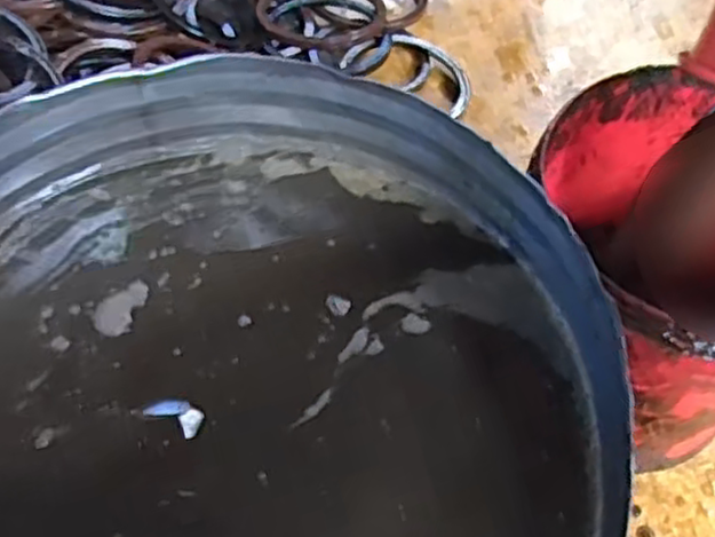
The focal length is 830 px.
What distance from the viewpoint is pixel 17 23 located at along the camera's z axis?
106.2 cm

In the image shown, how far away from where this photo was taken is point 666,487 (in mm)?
896

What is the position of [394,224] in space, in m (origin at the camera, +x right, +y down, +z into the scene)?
(0.032, -0.038, 0.729)

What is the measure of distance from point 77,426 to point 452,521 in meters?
0.284

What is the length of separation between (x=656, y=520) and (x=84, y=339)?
605 millimetres

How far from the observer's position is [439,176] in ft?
2.348

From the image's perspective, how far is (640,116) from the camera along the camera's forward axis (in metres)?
0.836

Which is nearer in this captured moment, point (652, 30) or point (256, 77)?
point (256, 77)

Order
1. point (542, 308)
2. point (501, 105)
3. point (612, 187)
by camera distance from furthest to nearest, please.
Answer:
point (501, 105), point (612, 187), point (542, 308)

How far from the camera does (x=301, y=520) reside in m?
0.593

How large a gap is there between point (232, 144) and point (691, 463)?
23.42 inches

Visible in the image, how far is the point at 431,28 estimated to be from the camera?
1.307 meters

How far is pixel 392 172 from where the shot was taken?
0.755 meters

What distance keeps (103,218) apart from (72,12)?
1.777 feet

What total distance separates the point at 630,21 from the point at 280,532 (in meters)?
1.017

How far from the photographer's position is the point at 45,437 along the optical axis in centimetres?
62.7

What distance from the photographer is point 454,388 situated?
2.106ft

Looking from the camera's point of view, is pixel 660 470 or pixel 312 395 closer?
pixel 312 395

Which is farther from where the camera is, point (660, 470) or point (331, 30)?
point (331, 30)

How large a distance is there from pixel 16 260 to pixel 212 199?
0.563ft

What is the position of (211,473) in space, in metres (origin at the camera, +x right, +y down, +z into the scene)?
(-0.106, 0.148, 0.614)

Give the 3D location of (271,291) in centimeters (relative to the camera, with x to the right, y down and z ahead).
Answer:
(-7.1, 1.9, 69.8)

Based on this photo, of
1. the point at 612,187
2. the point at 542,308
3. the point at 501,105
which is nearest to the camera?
the point at 542,308
